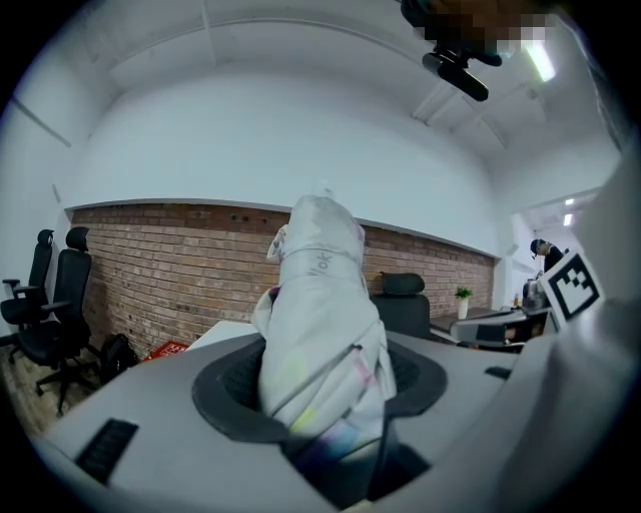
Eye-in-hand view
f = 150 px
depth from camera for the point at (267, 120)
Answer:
Looks like 31.4 inches.
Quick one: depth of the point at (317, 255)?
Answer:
Around 4.1 inches.
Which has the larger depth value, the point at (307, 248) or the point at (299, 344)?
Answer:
It's the point at (307, 248).
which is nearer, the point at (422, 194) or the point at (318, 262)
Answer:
Should be the point at (318, 262).
